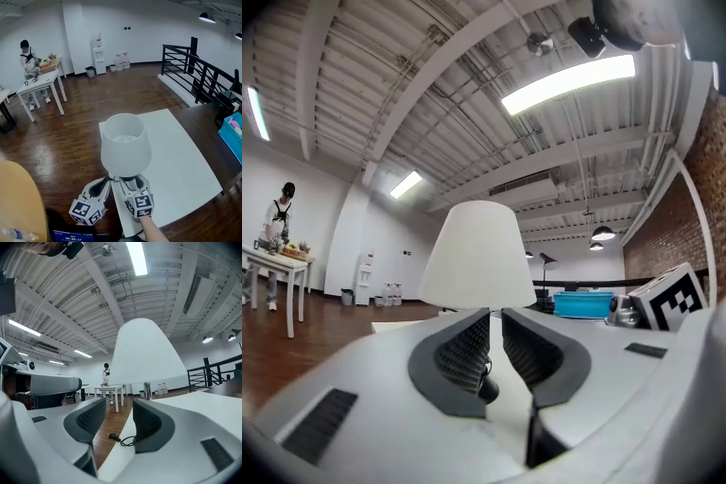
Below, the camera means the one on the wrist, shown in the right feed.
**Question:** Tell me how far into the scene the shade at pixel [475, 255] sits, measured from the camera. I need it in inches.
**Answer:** 7.4in

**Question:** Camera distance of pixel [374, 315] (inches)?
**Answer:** 75.7in

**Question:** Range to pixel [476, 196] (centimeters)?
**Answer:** 342.4cm

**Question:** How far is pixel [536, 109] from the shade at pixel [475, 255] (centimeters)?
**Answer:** 203.1cm

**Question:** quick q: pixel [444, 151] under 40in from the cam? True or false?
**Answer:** false

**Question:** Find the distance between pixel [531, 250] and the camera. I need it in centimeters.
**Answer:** 529.0cm

